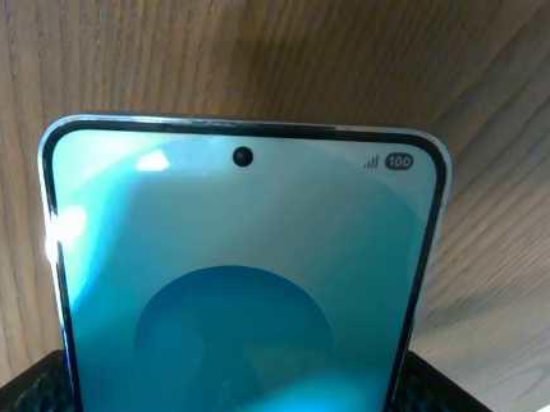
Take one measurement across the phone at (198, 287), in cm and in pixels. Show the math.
Physical size ≈ 7.4 cm
Edge pixels: (55, 287), (421, 287)
Size in pixels = 421 − 55 = 366 px
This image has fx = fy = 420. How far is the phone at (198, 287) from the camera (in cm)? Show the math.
Depth = focal length × physical size / size in pixels = 420 × 7.4 / 366 = 8.5 cm
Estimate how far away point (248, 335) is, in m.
0.09
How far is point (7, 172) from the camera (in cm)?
13.7
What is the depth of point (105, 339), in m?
0.09
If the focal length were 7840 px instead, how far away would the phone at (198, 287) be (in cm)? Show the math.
Depth = focal length × physical size / size in pixels = 7840 × 7.4 / 366 = 158.5 cm
